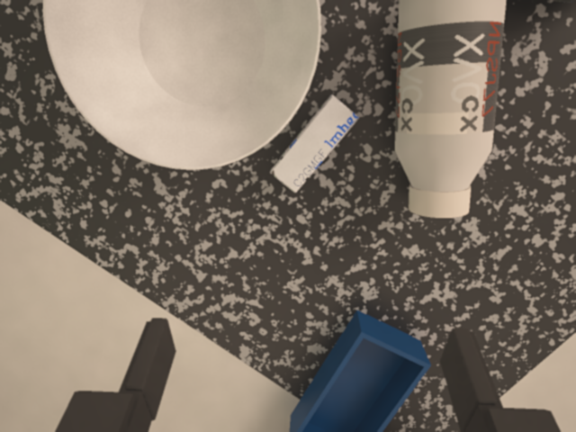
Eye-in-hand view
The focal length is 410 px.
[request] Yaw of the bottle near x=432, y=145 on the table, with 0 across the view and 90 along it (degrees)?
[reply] 87°
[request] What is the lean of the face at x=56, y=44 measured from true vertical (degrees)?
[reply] 11°
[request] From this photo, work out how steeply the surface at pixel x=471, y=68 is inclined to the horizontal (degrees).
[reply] 9°
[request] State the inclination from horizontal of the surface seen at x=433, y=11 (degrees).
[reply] 34°
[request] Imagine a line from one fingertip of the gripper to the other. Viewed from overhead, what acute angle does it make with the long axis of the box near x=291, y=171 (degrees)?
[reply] 52°
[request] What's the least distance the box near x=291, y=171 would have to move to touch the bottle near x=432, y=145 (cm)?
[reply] 2 cm
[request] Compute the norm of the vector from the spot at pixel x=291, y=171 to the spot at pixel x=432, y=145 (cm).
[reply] 7 cm
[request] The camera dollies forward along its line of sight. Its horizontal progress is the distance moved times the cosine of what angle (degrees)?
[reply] 73°
